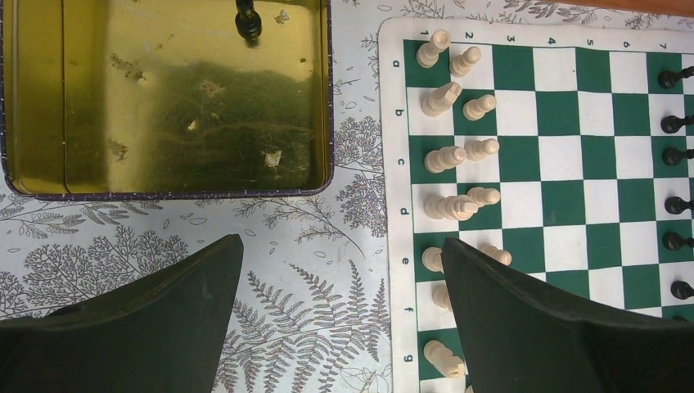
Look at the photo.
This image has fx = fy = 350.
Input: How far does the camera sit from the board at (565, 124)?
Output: 289 millimeters
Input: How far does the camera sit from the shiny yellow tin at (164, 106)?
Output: 237 millimeters
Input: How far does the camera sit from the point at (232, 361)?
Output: 243 millimeters
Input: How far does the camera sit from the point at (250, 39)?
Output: 248 millimeters
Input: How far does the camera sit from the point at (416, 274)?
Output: 265 millimeters
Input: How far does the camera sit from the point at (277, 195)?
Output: 203 millimeters
